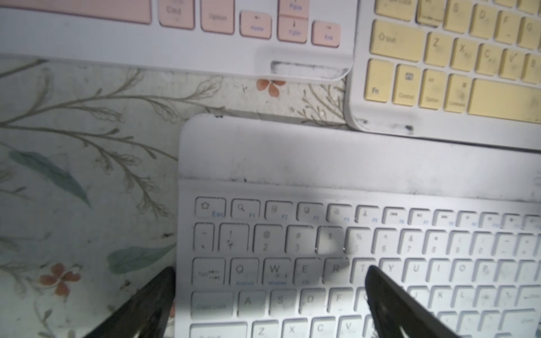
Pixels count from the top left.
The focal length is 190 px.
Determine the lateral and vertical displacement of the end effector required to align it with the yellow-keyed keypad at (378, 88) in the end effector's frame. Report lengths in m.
The alignment correction needed for the yellow-keyed keypad at (378, 88) in the gripper frame is 0.055 metres to the right and 0.079 metres up.
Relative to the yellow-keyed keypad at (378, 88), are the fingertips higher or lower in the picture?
The fingertips are lower in the picture.
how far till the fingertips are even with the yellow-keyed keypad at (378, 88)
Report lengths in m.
Along where the gripper points, the separation between its tips and the yellow-keyed keypad at (378, 88) is 0.041 metres.
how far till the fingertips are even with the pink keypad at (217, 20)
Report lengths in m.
Along where the gripper points, the separation between its tips and the pink keypad at (217, 20) is 0.040 metres.
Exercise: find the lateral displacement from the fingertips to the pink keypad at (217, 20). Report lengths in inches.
Lining my fingers up with the pink keypad at (217, 20) takes a sideways move of 0.9 inches to the left.
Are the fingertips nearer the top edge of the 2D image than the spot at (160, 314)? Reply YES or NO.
YES.
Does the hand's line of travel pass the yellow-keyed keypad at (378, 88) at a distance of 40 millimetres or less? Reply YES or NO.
NO.
